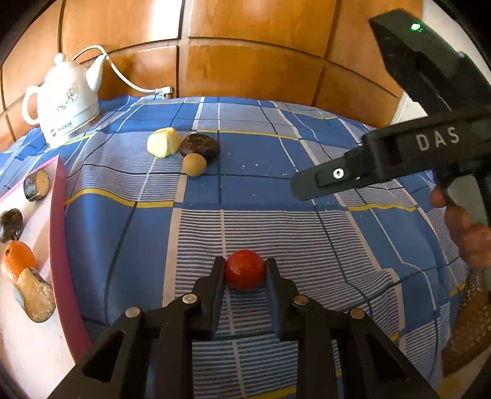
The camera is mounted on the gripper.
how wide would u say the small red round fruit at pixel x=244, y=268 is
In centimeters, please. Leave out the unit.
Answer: 2.4
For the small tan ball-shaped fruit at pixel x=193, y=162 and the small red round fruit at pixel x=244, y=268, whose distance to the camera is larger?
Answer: small tan ball-shaped fruit
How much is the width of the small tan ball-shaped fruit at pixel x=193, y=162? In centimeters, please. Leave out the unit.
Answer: 2.4
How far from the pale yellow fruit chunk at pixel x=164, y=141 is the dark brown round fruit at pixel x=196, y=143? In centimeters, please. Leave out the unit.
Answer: 3.8
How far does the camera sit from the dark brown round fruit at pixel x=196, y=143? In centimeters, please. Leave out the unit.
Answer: 19.2
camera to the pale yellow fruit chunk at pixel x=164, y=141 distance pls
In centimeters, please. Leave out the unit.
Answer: 18.9
